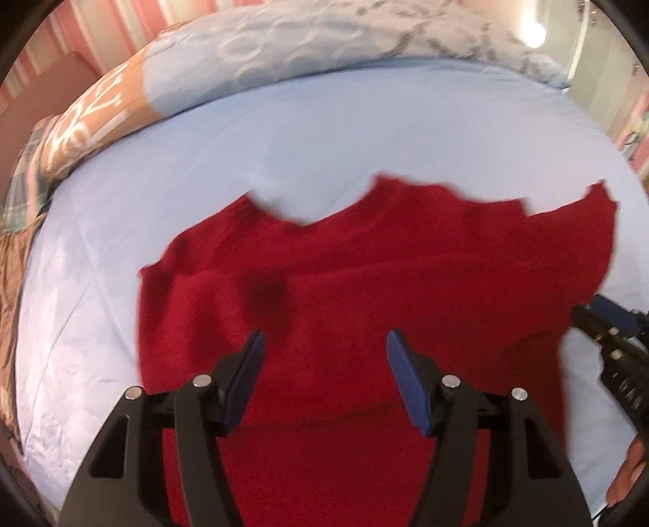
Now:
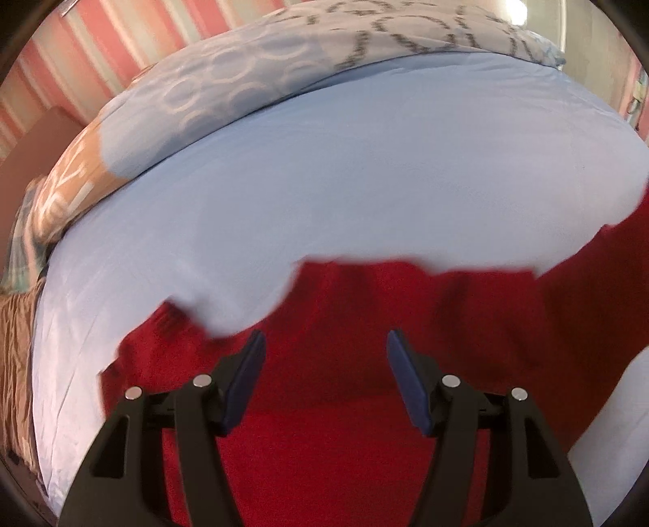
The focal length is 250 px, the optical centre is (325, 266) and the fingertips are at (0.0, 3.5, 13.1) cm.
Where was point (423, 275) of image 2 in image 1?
[455, 200]
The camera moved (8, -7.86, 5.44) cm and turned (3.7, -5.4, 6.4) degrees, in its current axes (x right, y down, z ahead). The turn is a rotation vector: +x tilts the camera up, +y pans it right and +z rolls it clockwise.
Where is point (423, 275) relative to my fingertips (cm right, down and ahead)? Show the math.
Same point in image 1: (455, 200)
Lens distortion: too large to triangulate
Depth by eye ≈ 15.5 cm
Right of the camera ≈ 6.4 cm
Down from the camera ≈ 0.6 cm
From the fingertips = (right, down, depth) − fingertips = (6.4, 0.6, 15.5) − (0.0, 3.5, 13.1) = (6.4, -2.9, 2.4) cm
Between the fingers? no
